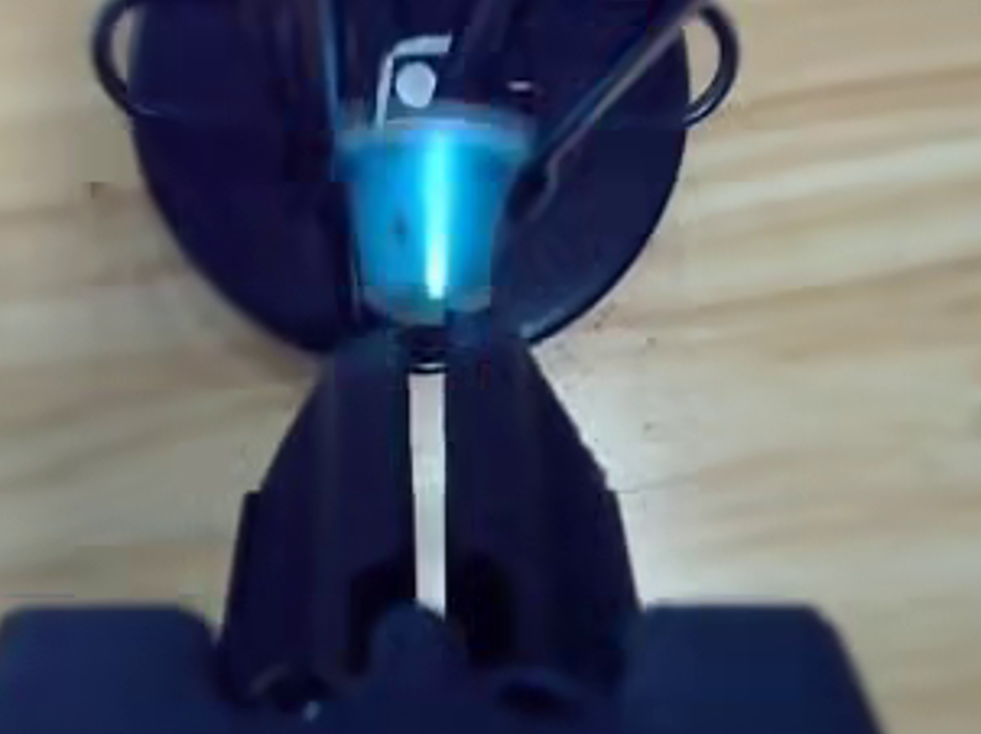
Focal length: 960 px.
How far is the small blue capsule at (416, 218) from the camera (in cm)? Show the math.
Actual size ≈ 2.6 cm
Endpoints: (352, 227), (503, 206)
Size in the image = √((503 - 352)² + (227 - 206)²) = 152 px
Depth = focal length · actual size / size in the image = 960 · 2.6 / 152 = 16.4 cm
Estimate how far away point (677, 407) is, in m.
0.20
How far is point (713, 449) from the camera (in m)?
0.20
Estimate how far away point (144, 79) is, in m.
0.19
